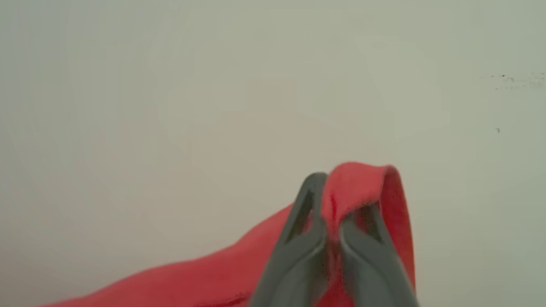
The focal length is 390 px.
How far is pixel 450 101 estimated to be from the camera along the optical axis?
0.593 feet

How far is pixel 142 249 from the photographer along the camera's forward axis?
238mm

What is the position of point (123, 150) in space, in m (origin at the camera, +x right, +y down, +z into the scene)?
(-0.080, -0.001, 0.232)

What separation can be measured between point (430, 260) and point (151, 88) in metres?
0.17

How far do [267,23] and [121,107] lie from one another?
0.09m

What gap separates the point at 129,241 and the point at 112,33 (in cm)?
11.3

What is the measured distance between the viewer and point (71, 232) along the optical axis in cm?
24.9

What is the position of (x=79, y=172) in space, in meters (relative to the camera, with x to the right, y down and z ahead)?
(-0.106, 0.011, 0.241)

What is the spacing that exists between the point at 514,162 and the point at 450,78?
5.3 centimetres

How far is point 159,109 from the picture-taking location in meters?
0.22

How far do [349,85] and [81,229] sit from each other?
0.17m

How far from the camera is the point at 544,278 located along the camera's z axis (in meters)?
0.18

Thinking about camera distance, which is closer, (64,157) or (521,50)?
(521,50)

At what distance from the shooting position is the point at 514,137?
175 mm

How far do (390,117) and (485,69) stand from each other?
5.1cm

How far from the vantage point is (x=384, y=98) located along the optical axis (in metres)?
0.19

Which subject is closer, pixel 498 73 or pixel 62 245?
pixel 498 73

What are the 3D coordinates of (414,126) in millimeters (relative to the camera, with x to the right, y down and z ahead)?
(70, -14, 187)

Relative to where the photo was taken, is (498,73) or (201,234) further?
(201,234)

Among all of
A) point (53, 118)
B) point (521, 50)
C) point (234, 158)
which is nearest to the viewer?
point (521, 50)

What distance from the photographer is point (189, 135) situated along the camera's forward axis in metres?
0.22

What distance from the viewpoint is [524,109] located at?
0.563 ft

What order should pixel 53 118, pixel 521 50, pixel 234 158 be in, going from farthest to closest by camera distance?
pixel 53 118 > pixel 234 158 > pixel 521 50
